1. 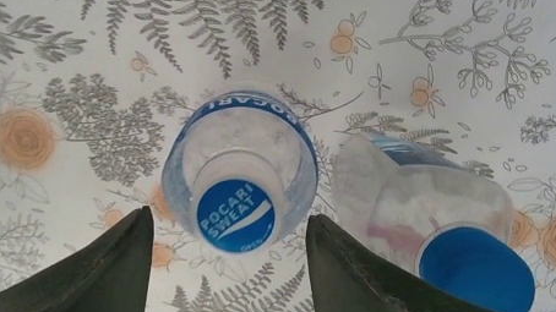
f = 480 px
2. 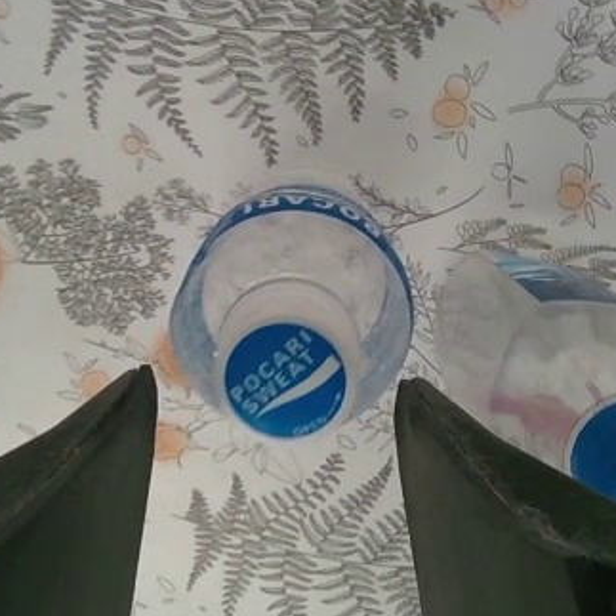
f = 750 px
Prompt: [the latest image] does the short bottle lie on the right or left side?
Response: right

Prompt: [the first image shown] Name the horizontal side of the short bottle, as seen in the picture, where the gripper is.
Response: left

